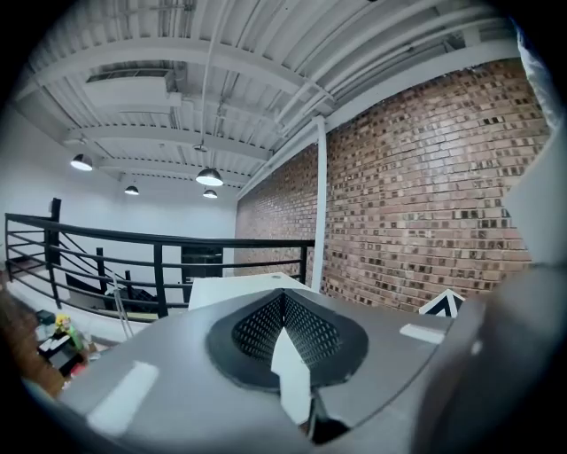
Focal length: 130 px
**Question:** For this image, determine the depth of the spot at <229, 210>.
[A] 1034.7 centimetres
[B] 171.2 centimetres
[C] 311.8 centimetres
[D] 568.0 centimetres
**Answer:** [D] 568.0 centimetres

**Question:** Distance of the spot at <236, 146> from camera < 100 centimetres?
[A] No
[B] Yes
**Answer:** [A] No

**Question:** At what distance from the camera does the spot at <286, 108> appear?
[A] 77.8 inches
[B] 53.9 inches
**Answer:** [B] 53.9 inches

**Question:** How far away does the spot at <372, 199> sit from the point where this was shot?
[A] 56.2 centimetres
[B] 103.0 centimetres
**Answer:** [B] 103.0 centimetres

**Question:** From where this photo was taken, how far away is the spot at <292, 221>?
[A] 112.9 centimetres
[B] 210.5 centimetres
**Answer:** [B] 210.5 centimetres

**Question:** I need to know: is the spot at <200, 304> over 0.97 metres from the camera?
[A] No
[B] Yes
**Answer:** [A] No

